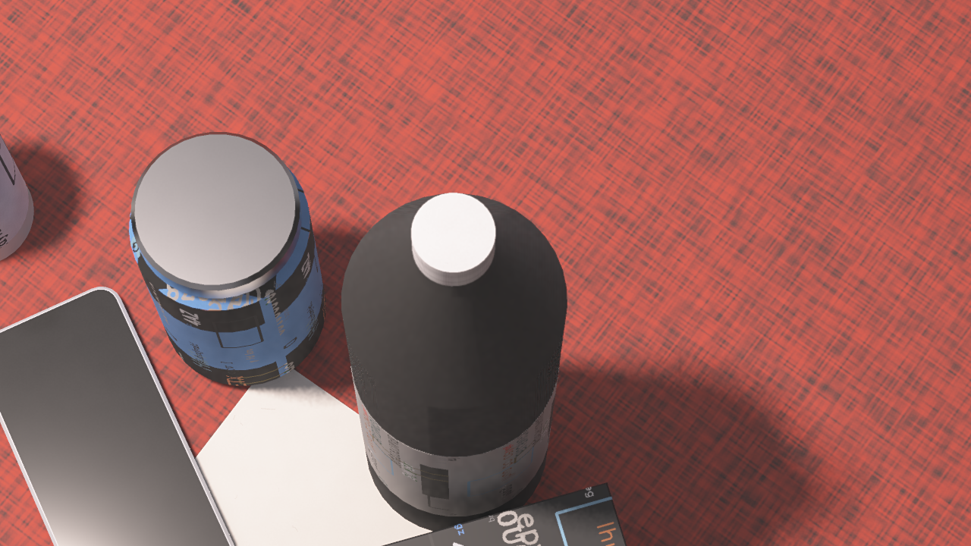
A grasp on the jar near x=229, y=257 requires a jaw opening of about 76 mm.
